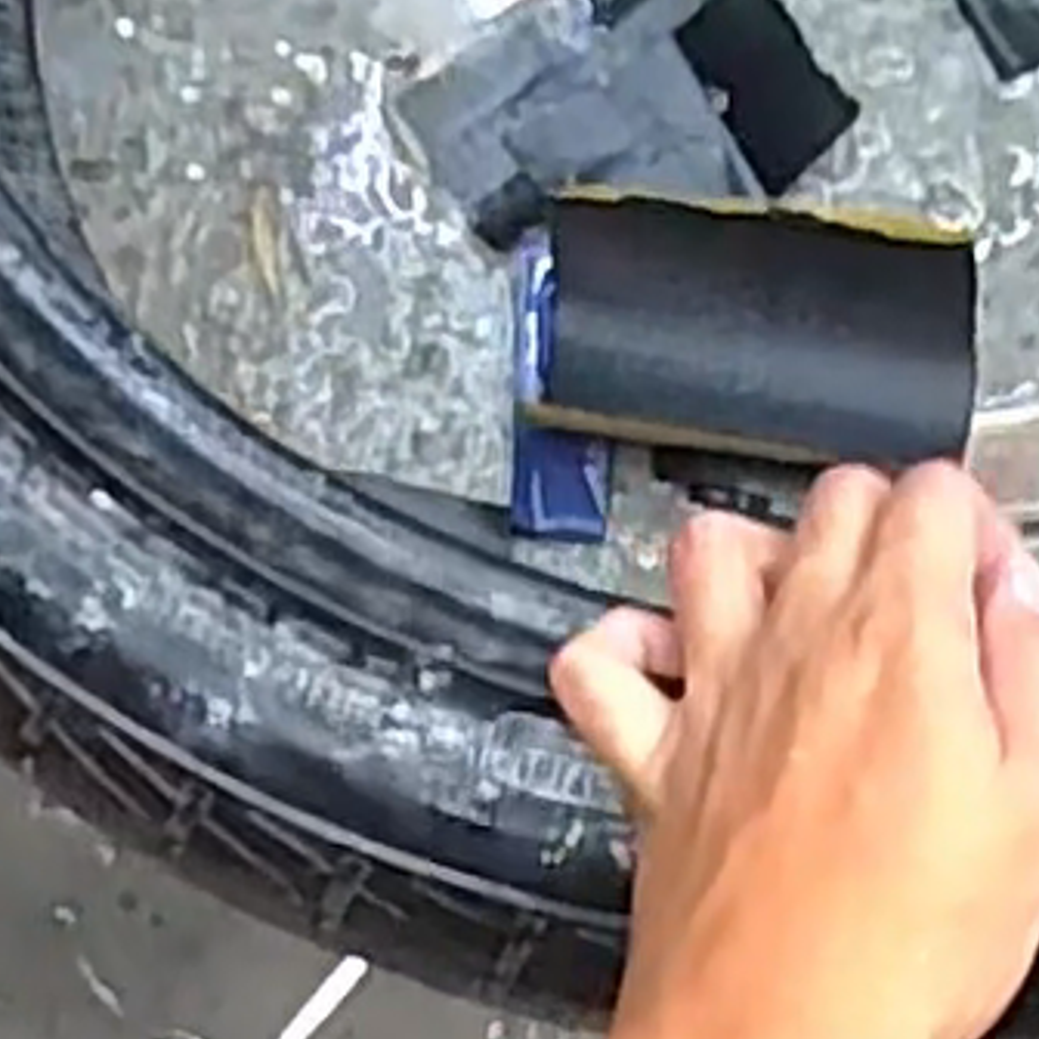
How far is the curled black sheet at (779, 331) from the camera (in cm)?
64.8
